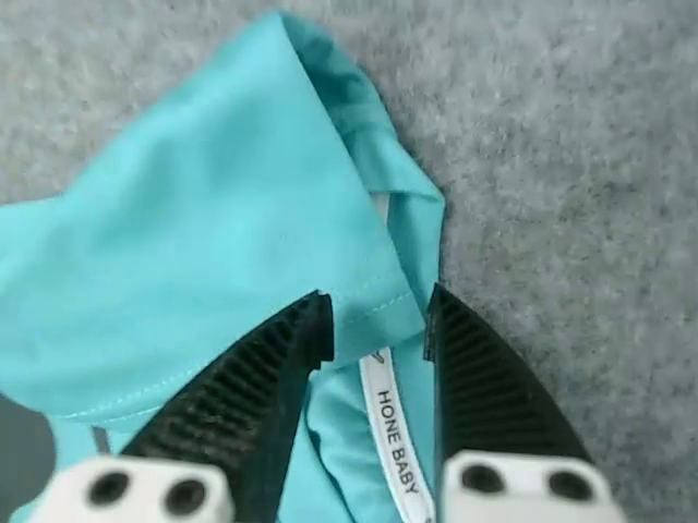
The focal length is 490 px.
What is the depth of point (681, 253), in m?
0.13
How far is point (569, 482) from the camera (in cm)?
7.5
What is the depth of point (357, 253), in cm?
13.8
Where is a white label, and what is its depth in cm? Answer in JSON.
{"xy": [393, 437], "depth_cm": 14.1}
